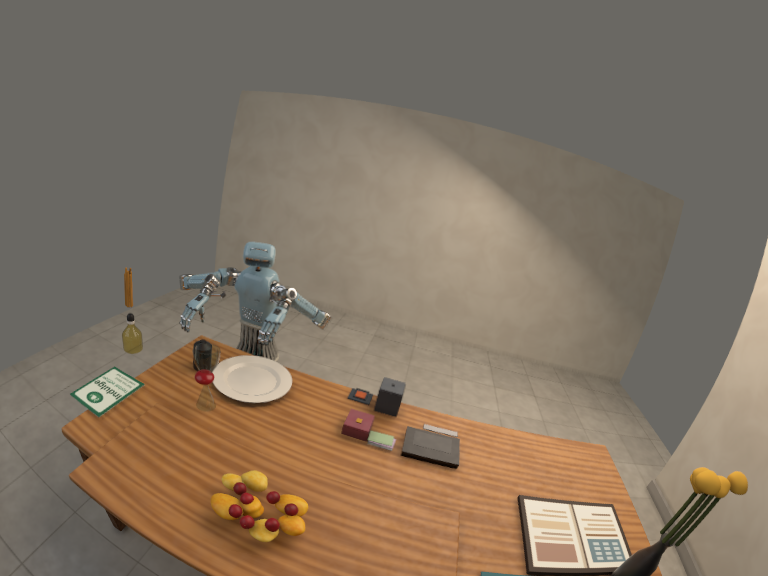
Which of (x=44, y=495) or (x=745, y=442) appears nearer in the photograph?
(x=44, y=495)

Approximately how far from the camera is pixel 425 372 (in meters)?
3.730

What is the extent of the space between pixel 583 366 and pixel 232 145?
19.405 feet

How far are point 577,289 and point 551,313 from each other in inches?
18.65

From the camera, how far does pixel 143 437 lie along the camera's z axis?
107.2 cm

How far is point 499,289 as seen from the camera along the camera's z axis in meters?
4.348

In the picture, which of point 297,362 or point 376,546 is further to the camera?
point 297,362

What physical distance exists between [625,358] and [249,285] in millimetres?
4952

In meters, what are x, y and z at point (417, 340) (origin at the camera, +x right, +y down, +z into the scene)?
(0.428, 0.671, 4.474)

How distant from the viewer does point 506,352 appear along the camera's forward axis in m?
4.547

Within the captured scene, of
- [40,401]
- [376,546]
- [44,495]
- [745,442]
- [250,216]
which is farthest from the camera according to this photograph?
[250,216]

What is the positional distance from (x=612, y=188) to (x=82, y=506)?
580.7cm

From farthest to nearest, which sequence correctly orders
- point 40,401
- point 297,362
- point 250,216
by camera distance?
point 250,216
point 297,362
point 40,401

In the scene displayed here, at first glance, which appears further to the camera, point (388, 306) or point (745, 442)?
point (388, 306)

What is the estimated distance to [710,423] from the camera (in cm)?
181.1

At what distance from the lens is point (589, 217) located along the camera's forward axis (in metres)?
3.886

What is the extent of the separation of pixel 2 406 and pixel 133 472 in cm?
206.6

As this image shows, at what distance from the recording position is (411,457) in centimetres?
141.9

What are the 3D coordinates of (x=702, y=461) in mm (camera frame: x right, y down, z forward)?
(2512, 1368, 1738)

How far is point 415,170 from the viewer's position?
415.6 centimetres

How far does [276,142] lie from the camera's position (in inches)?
171.67

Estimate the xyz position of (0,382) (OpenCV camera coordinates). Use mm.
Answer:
(-3145, 775, 1584)

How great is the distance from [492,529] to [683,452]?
2361 mm
